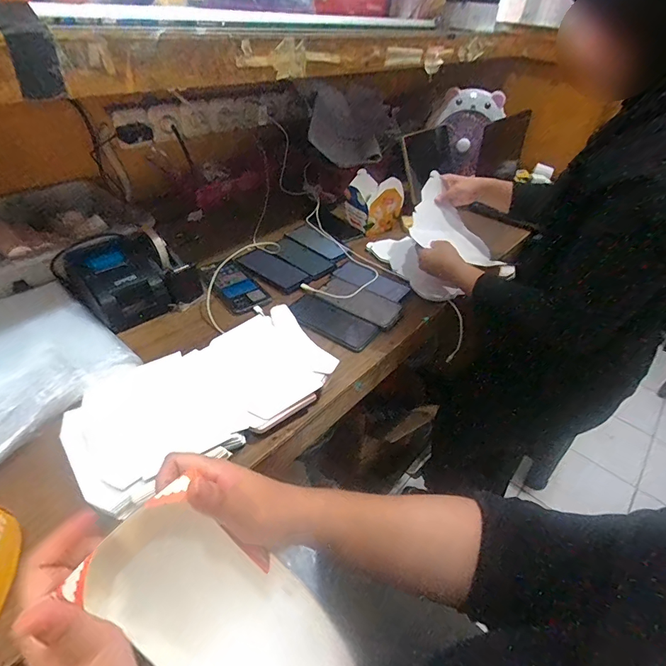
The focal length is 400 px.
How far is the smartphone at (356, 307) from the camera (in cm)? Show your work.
Edges: (325, 284), (397, 320)
Real size parallel to the image plane ≈ 15.1 cm
Size in the image = √((397 - 325)² + (320 - 284)²) = 80 px
Depth = focal length · real size / size in the image = 400 · 15.1 / 80 = 75.5 cm
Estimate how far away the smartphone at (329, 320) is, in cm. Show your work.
Edges: (292, 303), (371, 342)
Real size parallel to the image plane ≈ 15.5 cm
Size in the image = √((371 - 292)² + (342 - 303)²) = 88 px
Depth = focal length · real size / size in the image = 400 · 15.5 / 88 = 70.5 cm
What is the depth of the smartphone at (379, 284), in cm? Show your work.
Edges: (338, 268), (406, 295)
Real size parallel to the image plane ≈ 15.1 cm
Size in the image = √((406 - 338)² + (295 - 268)²) = 73 px
Depth = focal length · real size / size in the image = 400 · 15.1 / 73 = 82.7 cm
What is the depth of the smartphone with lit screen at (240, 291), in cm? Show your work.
Edges: (210, 265), (252, 310)
Real size parallel to the image plane ≈ 11.8 cm
Size in the image = √((252 - 210)² + (310 - 265)²) = 62 px
Depth = focal length · real size / size in the image = 400 · 11.8 / 62 = 76.1 cm
